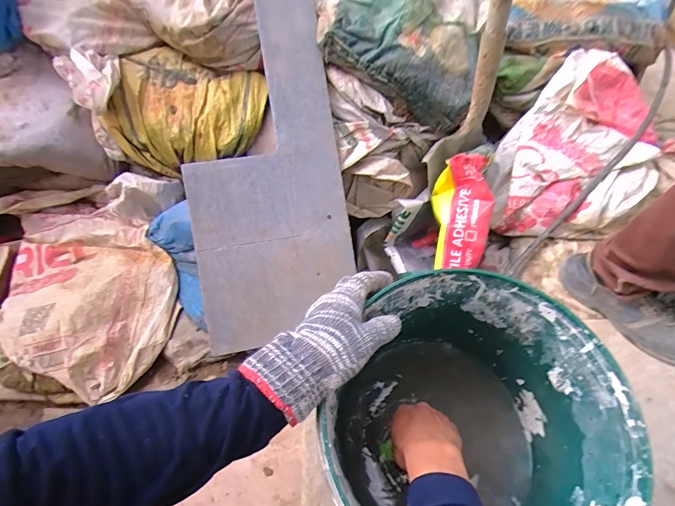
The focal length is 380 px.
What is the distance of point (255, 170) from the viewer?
703 mm

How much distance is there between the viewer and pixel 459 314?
522 millimetres

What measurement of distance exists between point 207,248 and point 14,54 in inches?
22.23

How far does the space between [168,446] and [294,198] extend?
50.5cm

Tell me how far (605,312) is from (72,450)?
0.845 m

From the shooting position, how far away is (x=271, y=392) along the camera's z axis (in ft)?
1.088

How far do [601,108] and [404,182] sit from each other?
462mm

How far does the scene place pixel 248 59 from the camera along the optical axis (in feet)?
2.485

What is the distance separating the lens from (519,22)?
77.9 centimetres

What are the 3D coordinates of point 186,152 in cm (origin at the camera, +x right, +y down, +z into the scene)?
(-30.1, -20.0, 75.4)

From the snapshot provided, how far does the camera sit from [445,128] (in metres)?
0.779

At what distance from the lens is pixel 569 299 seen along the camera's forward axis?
0.759 meters

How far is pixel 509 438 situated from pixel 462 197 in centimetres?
44.2

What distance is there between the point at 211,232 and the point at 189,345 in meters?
0.221

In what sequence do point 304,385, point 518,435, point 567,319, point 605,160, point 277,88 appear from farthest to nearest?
point 605,160, point 277,88, point 518,435, point 567,319, point 304,385

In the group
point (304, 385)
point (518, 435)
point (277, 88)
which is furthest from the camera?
point (277, 88)

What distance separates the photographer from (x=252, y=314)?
713mm

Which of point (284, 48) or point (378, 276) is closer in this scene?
point (378, 276)

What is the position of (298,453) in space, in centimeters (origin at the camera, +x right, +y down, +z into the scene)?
(-6.7, 34.4, 64.7)

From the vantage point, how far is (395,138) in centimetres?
75.4

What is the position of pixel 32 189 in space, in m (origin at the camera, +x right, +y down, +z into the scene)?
(-0.654, -0.136, 0.810)

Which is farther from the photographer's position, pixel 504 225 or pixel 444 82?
pixel 504 225

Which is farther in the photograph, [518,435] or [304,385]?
[518,435]
